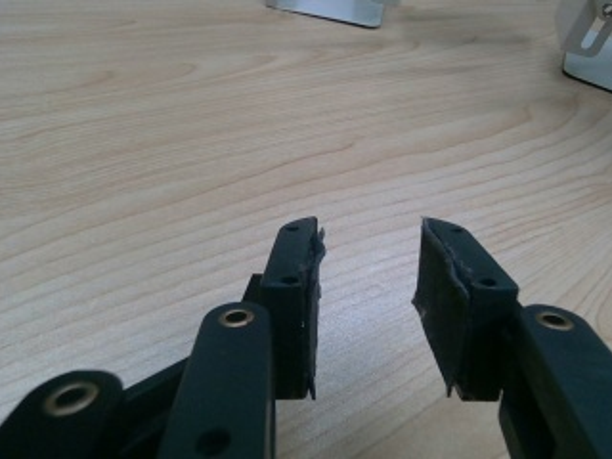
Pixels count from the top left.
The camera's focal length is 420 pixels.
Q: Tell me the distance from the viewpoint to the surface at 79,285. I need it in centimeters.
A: Approx. 13.4 cm.
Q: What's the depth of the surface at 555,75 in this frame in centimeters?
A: Approx. 29.9 cm.
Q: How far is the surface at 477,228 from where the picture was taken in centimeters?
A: Approx. 17.5 cm.
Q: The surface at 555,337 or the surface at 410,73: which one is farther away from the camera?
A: The surface at 410,73.
